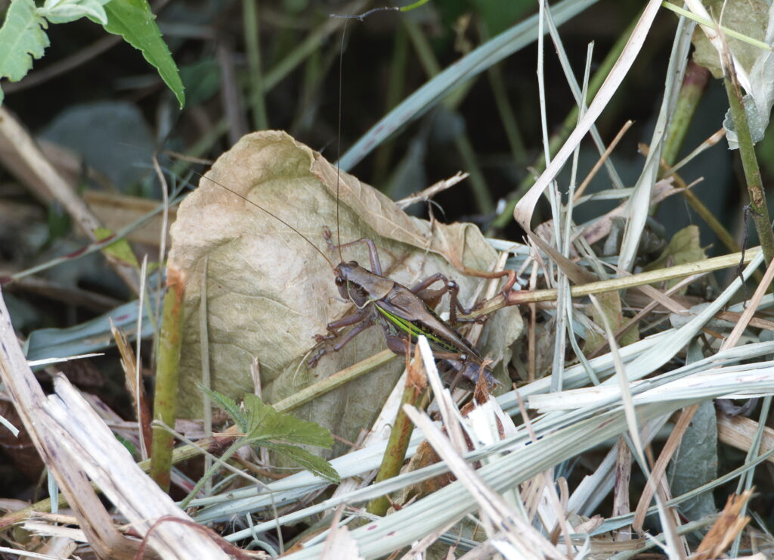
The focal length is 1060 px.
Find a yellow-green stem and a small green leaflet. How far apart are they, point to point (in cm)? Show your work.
Yellow-green stem: pixel (167, 380), depth ≈ 14.1 cm
Small green leaflet: pixel (279, 431), depth ≈ 13.6 cm
Gap across the image ≈ 1.6 cm
Depth gap = 14.1 - 13.6 = 0.5 cm
Straight-line distance = √(gap across the image² + depth gap²) = √(1.6² + 0.5²) = 1.7 cm
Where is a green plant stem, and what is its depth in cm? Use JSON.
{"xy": [615, 282], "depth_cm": 15.5}
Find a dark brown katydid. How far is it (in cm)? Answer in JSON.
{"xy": [392, 306], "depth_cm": 17.2}
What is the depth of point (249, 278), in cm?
15.8
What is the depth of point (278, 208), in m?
0.162
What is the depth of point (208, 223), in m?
0.156
